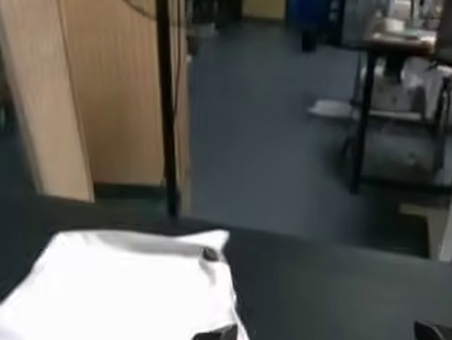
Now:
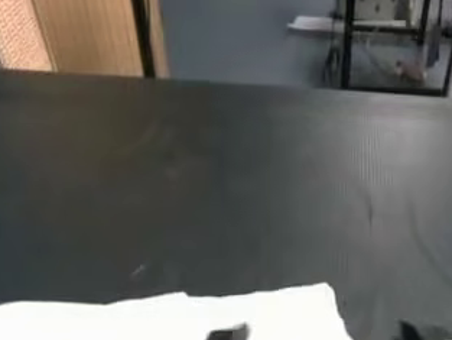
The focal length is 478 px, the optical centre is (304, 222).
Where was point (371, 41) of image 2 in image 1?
[387, 130]
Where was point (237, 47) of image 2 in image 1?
[258, 126]
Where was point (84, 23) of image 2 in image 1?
[117, 104]
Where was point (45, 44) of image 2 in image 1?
[77, 126]
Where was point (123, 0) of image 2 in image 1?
[155, 87]
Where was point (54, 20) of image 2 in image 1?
[89, 99]
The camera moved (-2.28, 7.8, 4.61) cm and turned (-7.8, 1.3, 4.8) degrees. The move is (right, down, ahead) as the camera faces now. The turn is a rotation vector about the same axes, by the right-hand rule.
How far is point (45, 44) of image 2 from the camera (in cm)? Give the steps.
In image 1: (77, 126)
Lens distortion: small
Without the rotation = (77, 126) rotated by (7.8, -1.3, -4.8) degrees = (45, 76)
Parallax in y = 76 - 44 = 32 px
Pixels from centre = 76 - 222 = -146 px
Depth = (focal length * move down - pixels from centre * move ahead) / parallax = (478 * 7.8 - (-146) * 4.61) / 32 = (3728.4 - (-673.06)) / 32 = 4401.46 / 32 = 137.5 cm
